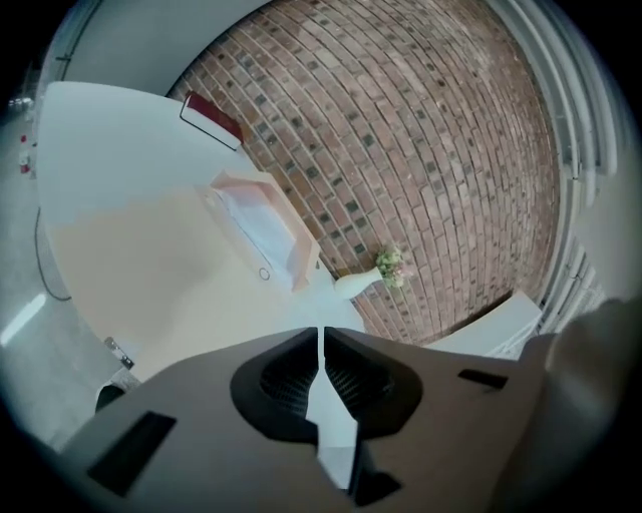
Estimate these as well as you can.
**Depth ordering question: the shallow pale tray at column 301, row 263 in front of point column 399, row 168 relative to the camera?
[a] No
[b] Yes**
b

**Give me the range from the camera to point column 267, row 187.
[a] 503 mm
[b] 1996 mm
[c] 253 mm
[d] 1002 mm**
a

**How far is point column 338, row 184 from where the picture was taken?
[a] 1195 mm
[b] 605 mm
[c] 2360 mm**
b

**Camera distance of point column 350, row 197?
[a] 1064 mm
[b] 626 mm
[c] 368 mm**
b

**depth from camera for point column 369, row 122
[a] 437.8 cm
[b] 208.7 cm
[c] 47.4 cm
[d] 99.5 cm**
c

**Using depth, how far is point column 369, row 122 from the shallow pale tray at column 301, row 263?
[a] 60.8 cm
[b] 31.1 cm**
a

